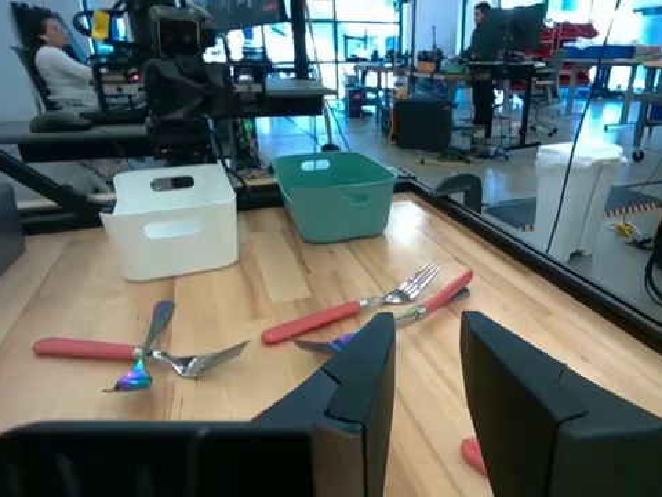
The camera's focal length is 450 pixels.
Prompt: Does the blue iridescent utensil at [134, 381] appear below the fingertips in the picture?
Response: Yep.

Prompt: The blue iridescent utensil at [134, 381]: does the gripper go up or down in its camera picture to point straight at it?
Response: Move down in the image.

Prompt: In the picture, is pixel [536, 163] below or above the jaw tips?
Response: In the picture, pixel [536, 163] is above the jaw tips.

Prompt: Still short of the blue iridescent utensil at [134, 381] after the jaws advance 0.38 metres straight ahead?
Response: Nope

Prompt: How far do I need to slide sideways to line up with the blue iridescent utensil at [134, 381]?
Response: Looks like 0.196 metres to the left.

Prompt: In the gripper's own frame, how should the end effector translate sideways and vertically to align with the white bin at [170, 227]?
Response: Shift 0.246 metres to the left and 0.087 metres down.

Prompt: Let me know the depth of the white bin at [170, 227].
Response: Depth: 0.475 metres.

